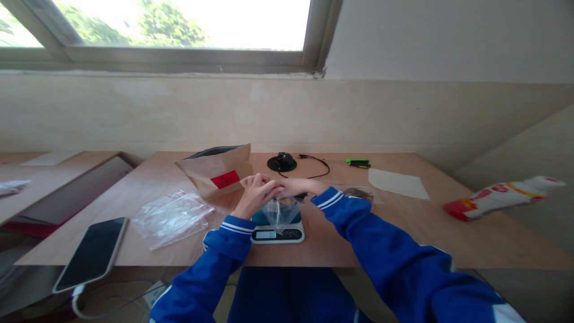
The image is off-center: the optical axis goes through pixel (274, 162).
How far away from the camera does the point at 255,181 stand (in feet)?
1.006

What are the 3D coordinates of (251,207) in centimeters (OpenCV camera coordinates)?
(-4.9, 12.6, 30.3)

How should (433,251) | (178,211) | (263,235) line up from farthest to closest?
(178,211), (263,235), (433,251)

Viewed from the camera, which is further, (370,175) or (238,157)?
(370,175)

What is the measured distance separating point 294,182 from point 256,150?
0.405m

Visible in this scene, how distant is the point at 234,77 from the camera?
440mm

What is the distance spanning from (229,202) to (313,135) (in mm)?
479

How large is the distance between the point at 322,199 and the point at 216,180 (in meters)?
0.263

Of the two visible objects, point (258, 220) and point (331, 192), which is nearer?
point (331, 192)

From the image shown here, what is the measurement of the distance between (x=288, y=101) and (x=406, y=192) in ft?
1.906

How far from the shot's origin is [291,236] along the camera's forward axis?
34.8 cm

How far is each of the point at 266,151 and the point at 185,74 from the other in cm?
44.3

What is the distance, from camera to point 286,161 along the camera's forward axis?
58.0 cm

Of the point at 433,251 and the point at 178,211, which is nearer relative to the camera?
the point at 433,251

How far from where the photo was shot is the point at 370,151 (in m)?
0.674

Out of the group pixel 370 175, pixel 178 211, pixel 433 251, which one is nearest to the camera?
pixel 433 251

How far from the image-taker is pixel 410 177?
53.6 centimetres

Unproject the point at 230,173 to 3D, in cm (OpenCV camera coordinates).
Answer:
(-11.6, 4.0, 37.8)

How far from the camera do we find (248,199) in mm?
310

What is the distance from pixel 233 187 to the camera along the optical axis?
1.598 ft

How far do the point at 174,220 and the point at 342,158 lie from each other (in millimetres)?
672

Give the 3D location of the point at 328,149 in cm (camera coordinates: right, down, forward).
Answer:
(25.9, -8.4, 68.3)

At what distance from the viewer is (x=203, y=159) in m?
0.312
